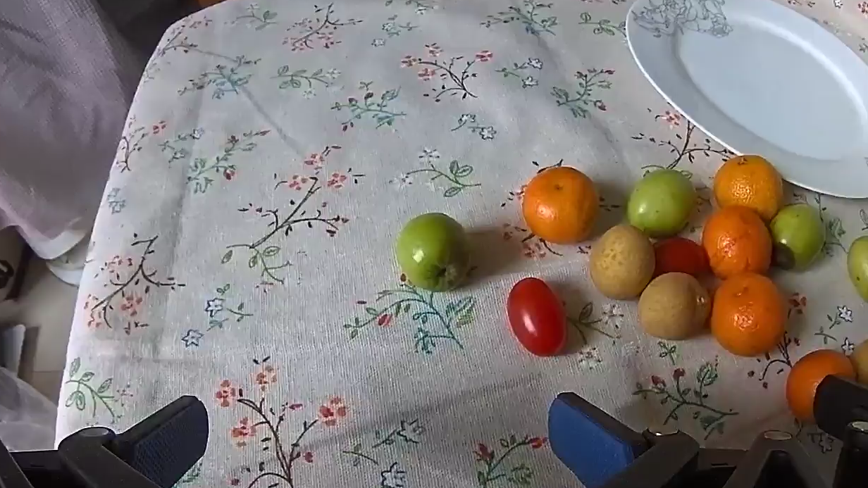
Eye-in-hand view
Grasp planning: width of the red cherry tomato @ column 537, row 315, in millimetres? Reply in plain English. Measured across, the red cherry tomato @ column 537, row 315 comes to 21 millimetres.
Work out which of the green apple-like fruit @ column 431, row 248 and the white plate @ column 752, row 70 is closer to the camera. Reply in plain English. The nearer to the camera, of the green apple-like fruit @ column 431, row 248 and the white plate @ column 752, row 70, is the green apple-like fruit.
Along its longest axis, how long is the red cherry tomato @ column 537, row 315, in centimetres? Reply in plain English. Measured end to end, the red cherry tomato @ column 537, row 315 is approximately 3.0 centimetres.
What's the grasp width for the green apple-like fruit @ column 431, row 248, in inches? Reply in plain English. The real-world width of the green apple-like fruit @ column 431, row 248 is close to 1.1 inches.
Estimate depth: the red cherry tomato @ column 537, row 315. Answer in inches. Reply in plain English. The depth of the red cherry tomato @ column 537, row 315 is 7.2 inches.
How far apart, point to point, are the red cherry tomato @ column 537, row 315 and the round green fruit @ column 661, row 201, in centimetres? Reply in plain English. Taking depth into account, the red cherry tomato @ column 537, row 315 and the round green fruit @ column 661, row 201 are 7.5 centimetres apart.
